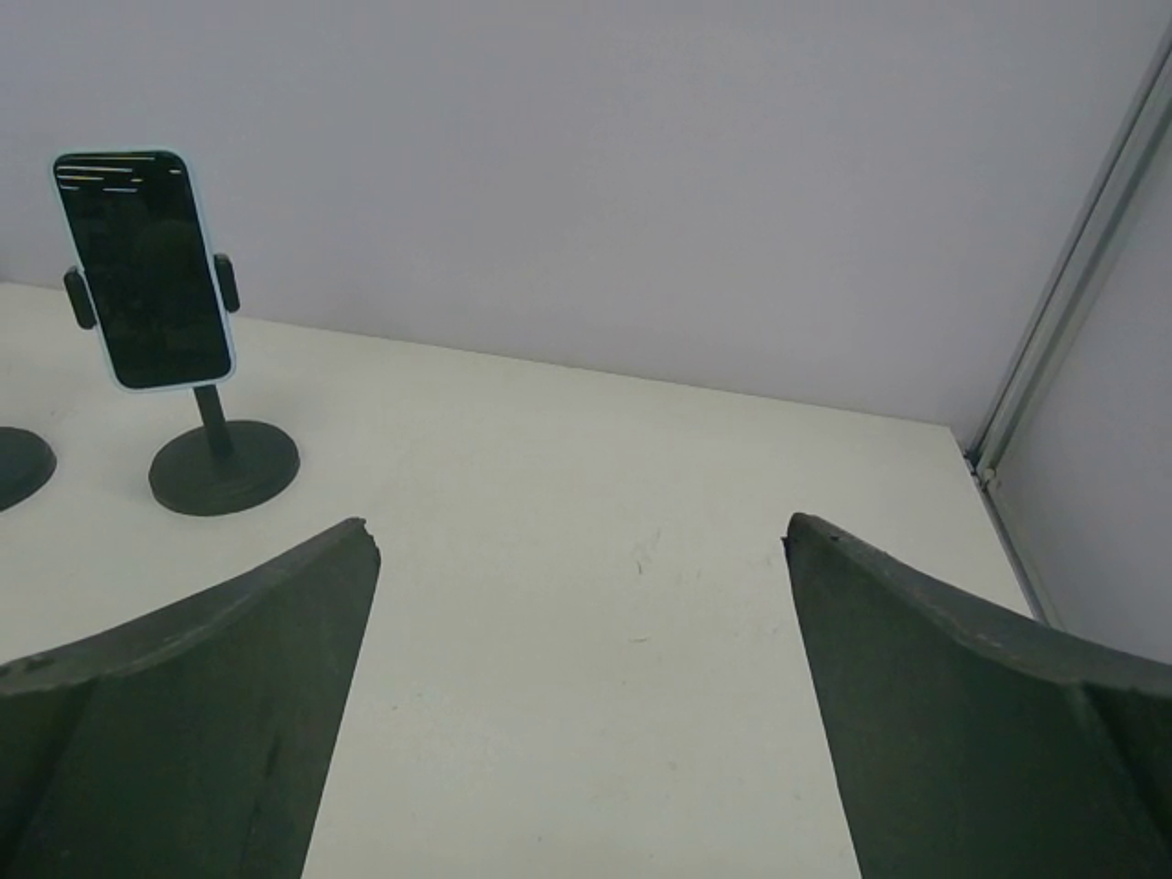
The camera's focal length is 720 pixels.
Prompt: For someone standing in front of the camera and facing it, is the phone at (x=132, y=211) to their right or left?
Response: right

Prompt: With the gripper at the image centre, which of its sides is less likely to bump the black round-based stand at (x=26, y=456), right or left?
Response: right

